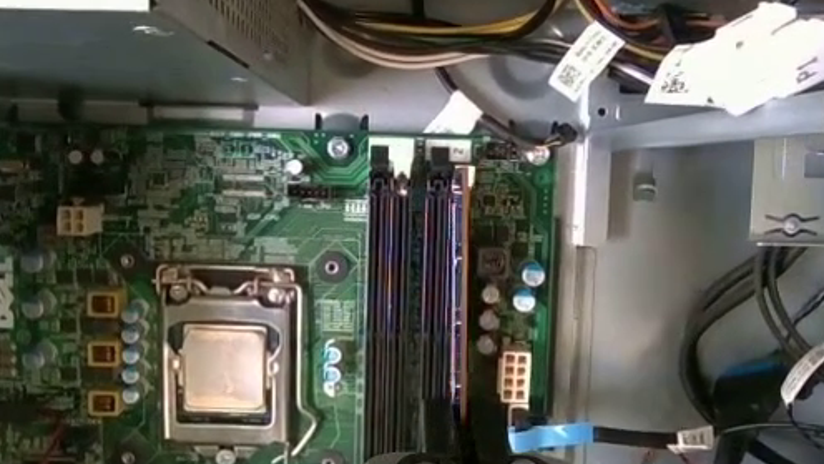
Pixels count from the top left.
**Which side should I shove the square metal processor socket located at (221, 355) from, right or left, so it slides out of the frame across the closer side edge?**
Right.

**Is the left half of the image free of the CPU socket located at (230, 316)?**
No.

